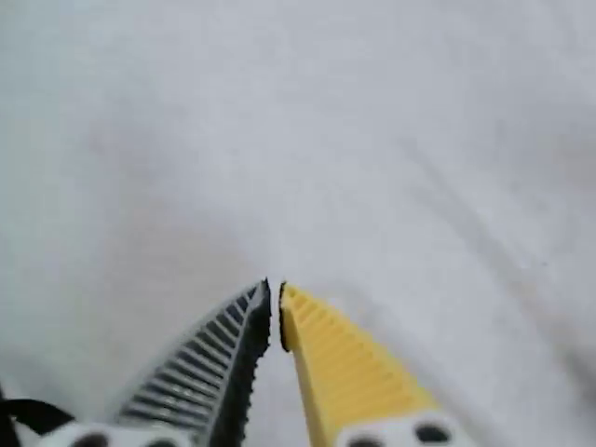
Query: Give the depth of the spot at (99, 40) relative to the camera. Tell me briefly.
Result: Roughly 0.237 m from the viewpoint.
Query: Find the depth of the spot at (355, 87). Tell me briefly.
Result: Looks like 0.189 m.
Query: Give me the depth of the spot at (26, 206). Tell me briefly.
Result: Close to 0.247 m.
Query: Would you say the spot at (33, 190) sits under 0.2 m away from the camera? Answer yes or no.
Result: No
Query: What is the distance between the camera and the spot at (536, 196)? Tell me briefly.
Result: Depth: 0.164 m.
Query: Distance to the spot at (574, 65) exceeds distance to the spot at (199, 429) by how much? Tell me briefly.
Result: Just about 0.086 m.
